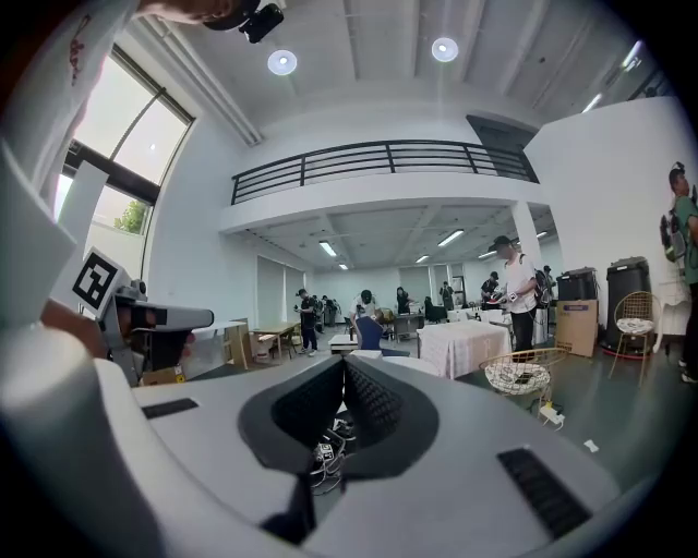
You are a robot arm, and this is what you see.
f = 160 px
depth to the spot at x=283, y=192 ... 239.9 cm
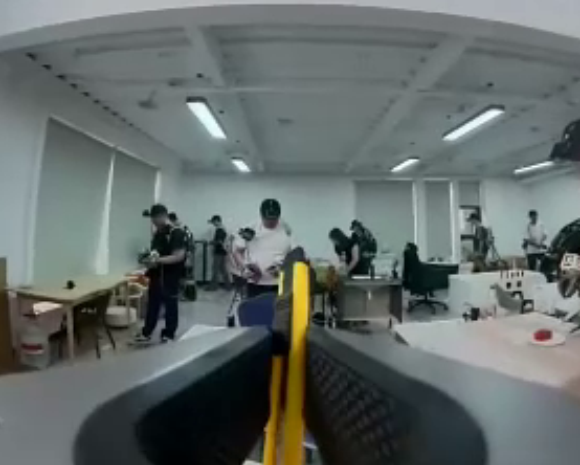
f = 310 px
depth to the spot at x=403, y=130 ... 437.1 cm
